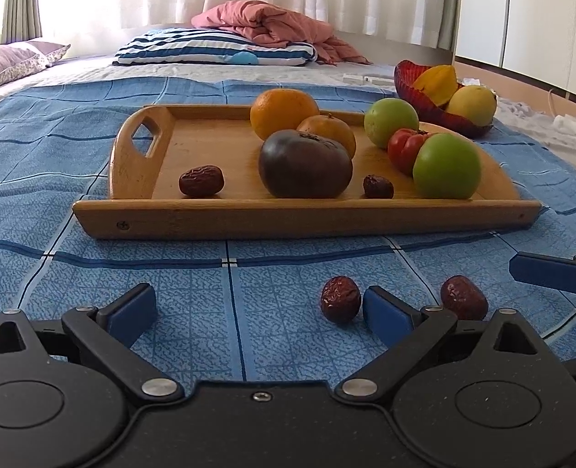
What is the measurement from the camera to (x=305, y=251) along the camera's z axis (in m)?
0.213

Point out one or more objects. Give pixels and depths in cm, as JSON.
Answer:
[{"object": "dark tomato", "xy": [304, 165], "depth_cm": 21.8}, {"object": "red tomato", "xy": [405, 147], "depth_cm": 30.2}, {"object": "red bowl", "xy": [437, 113], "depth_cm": 51.6}, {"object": "wooden tray", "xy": [218, 218], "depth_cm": 20.0}, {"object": "pink quilt", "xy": [277, 28], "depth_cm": 103.1}]

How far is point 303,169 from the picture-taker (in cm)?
21.8

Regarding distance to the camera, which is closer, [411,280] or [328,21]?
[411,280]

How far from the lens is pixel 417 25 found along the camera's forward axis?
5.138 ft

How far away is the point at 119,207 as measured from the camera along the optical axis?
18.3 cm

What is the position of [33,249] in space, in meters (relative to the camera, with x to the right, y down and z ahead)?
(-0.155, 0.013, 0.167)

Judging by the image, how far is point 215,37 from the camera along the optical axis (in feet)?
3.374

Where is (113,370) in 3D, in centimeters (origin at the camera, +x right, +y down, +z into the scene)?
(-3.7, 3.1, 6.3)

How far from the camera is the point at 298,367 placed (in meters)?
0.137

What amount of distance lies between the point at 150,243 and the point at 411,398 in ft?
0.592

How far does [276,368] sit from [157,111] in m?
0.318

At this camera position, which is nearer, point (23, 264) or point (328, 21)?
point (23, 264)

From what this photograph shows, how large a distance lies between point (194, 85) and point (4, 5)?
1.357 metres

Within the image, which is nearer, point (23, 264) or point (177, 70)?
point (23, 264)

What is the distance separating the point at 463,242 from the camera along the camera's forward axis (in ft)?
0.779

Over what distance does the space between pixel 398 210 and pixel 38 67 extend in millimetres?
1510

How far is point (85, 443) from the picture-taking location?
41 millimetres
